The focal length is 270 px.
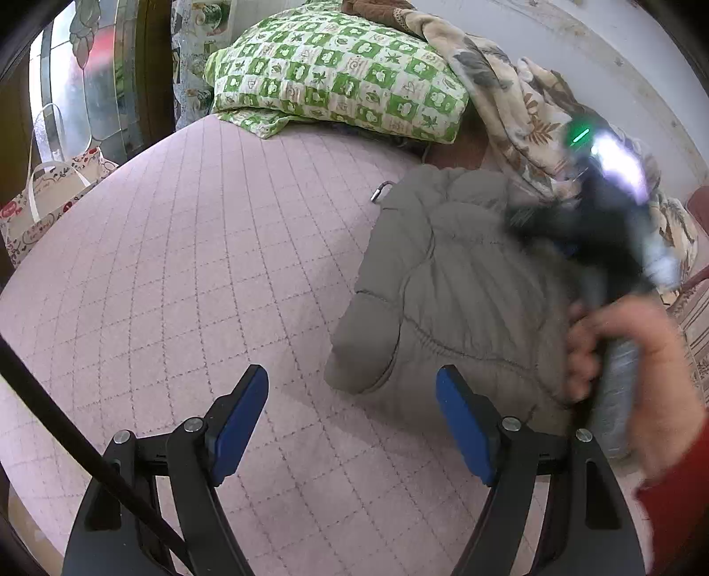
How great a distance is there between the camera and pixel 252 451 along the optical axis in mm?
151

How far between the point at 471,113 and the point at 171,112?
86.0 centimetres

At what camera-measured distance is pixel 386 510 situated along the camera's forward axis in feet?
0.468

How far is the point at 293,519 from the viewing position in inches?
5.03

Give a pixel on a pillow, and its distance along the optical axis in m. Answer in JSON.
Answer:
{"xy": [337, 75], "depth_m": 0.327}

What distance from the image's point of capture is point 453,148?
44.0 cm

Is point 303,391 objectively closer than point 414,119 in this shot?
Yes

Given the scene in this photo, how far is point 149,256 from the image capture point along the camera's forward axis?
226 millimetres

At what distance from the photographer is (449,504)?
150 millimetres

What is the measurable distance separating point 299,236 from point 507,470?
276mm

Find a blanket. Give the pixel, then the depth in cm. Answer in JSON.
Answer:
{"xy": [519, 111], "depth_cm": 32.9}

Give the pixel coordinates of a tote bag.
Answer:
(49, 195)

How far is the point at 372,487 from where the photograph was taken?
0.152m

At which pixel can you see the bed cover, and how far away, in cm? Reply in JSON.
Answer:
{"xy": [186, 275], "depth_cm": 22.4}

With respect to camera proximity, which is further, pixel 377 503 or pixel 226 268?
pixel 226 268

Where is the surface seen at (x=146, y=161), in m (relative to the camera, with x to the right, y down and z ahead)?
(-0.368, -0.239, 0.338)

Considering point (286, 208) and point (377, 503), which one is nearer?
point (377, 503)

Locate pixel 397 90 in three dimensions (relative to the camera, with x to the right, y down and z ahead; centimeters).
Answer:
(6.6, -30.7, 31.9)

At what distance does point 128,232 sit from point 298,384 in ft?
0.899

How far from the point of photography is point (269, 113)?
42.7 centimetres

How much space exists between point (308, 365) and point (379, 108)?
1.266 feet
